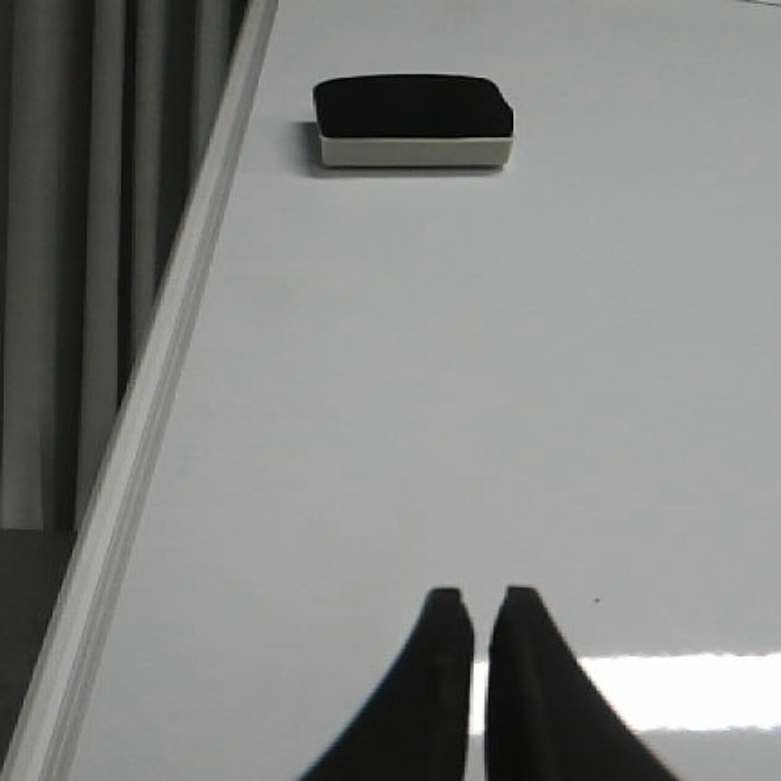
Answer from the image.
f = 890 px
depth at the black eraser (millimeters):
481
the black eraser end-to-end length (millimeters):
107
